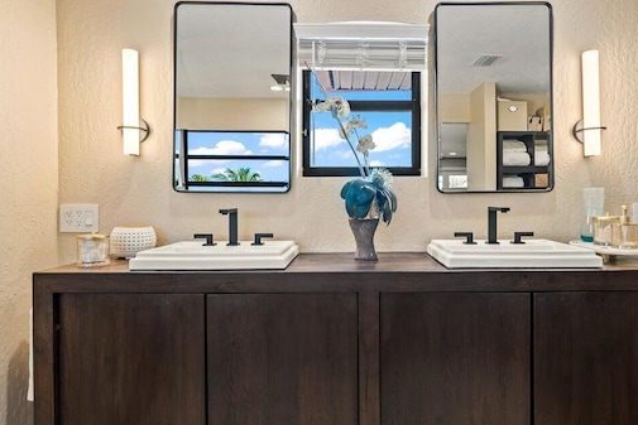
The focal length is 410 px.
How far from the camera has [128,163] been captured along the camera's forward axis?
70.5 inches

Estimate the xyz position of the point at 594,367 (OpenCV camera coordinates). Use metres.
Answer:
(0.86, 0.49, 1.28)

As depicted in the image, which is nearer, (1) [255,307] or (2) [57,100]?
(1) [255,307]

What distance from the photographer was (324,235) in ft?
5.90

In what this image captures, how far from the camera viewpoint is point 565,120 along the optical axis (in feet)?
5.85

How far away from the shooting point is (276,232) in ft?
5.92

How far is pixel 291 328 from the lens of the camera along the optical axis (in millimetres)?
1293

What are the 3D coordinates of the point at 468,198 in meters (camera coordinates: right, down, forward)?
(0.65, -0.06, 1.79)

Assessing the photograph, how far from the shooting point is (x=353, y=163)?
1.81m

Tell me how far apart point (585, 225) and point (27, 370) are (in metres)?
2.35

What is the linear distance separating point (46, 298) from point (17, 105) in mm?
772

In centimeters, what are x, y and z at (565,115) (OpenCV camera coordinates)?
(106, -42, 178)

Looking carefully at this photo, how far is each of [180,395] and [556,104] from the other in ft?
6.08

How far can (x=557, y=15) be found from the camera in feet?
5.87

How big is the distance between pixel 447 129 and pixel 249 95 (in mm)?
865

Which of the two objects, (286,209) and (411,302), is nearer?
(411,302)

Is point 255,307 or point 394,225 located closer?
point 255,307

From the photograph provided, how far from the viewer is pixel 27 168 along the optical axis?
1602mm

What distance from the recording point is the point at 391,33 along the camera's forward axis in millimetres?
1777

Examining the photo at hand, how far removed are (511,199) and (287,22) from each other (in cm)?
123

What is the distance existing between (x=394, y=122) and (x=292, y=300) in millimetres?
943
